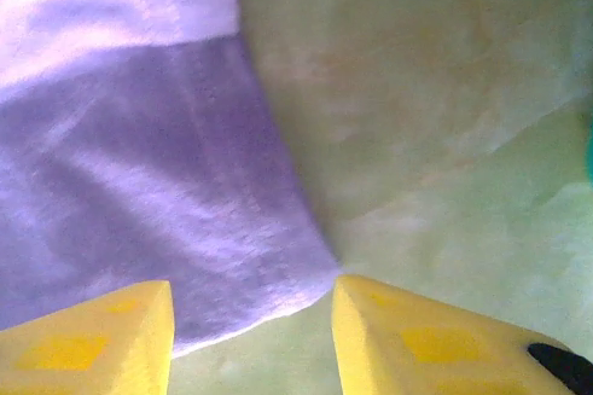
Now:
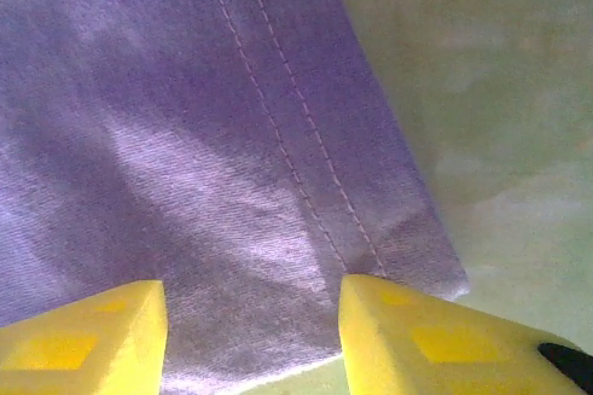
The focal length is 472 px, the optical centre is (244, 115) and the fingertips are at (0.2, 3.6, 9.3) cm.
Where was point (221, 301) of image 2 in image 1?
[177, 284]
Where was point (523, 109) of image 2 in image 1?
[382, 155]
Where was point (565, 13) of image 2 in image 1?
[407, 94]
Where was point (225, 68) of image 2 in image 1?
[181, 125]
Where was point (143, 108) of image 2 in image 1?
[127, 149]
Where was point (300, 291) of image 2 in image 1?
[230, 279]
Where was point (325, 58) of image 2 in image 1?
[247, 120]
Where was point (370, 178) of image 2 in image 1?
[274, 198]
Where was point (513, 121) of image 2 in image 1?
[375, 163]
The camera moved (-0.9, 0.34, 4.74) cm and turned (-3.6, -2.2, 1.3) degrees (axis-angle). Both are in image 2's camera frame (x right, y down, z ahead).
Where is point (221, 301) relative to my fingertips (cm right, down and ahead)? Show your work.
Same point in image 1: (177, 284)
Lens distortion: small
With the camera's turn undone = (177, 284) rotated by (3.6, 2.2, -1.3) degrees = (200, 252)
Shift in y = 252 - 301 = -49 px
Pixels from centre = 252 - 115 = 137 px
Depth = (focal length * move down - pixels from centre * move ahead) / shift = (472 * 0.34 - 137 * 4.74) / (-49) = (160.48 - 649.38) / (-49) = -488.9 / (-49) = 10.0 cm
Right of the camera = (x - centre x) * depth / focal length = (221 - 244) * 10.0 / 472 = -0.5 cm
Down from the camera = (y - centre y) * depth / focal length = (301 - 115) * 10.0 / 472 = 3.9 cm
From the fingertips = (right, down, depth) - fingertips = (-0.5, 3.9, 10.0) - (0.2, 3.6, 9.3) = (-0.7, 0.3, 0.7) cm
Between the fingers? maybe
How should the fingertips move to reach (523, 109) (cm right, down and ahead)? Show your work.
Same point in image 1: (382, 155)
Lens distortion: small
With the camera's turn undone = (382, 155) rotated by (3.6, 2.2, -1.3) degrees = (402, 122)
Shift in x = 402 - 523 = -121 px
Pixels from centre = 402 - 244 = 158 px
Depth = (focal length * move right - pixels from centre * move ahead) / shift = (472 * (-0.9) - 158 * 4.74) / (-121) = (-424.8 - 748.92) / (-121) = -1173.72 / (-121) = 9.7 cm
Right of the camera = (x - centre x) * depth / focal length = (523 - 244) * 9.7 / 472 = 5.7 cm
Down from the camera = (y - centre y) * depth / focal length = (109 - 115) * 9.7 / 472 = -0.1 cm
From the fingertips = (right, down, depth) - fingertips = (5.7, -0.1, 9.7) - (0.2, 3.6, 9.3) = (5.5, -3.7, 0.4) cm
Between the fingers? no
